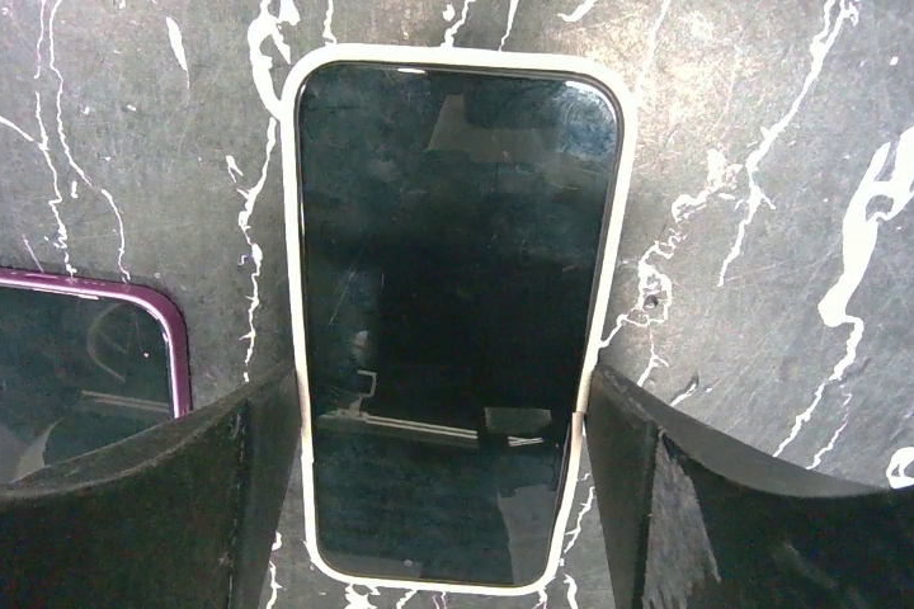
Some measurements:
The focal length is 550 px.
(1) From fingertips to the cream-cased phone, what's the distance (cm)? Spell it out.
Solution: two centimetres
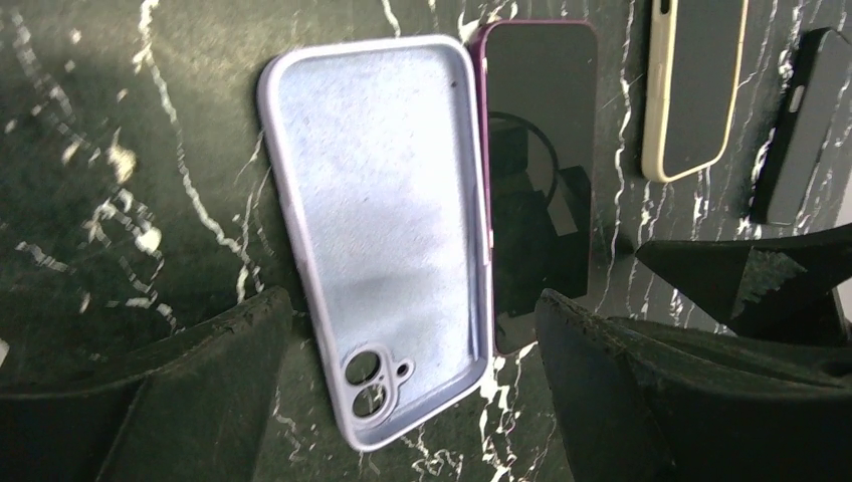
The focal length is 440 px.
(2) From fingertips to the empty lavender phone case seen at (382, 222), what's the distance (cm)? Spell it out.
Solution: three centimetres
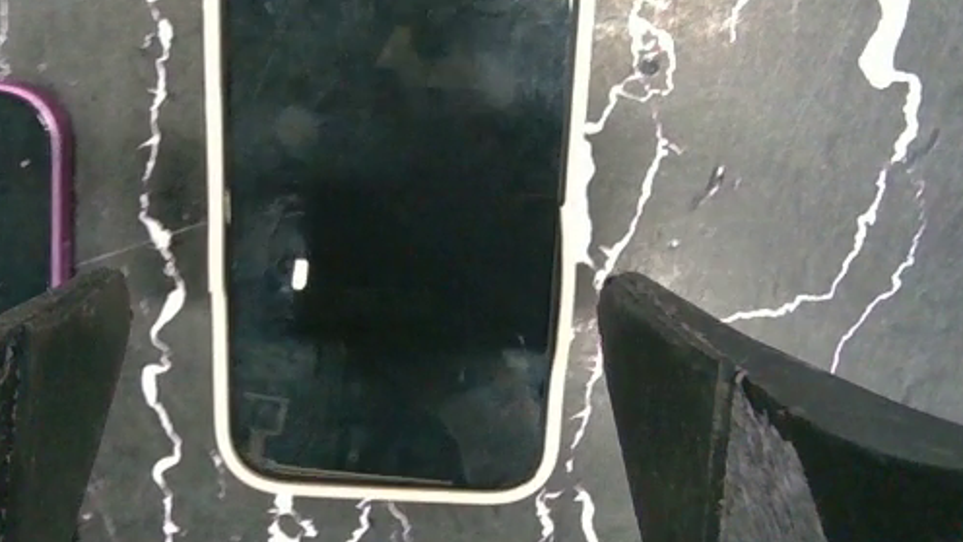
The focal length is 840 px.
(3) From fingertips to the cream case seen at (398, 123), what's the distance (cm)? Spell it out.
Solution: four centimetres
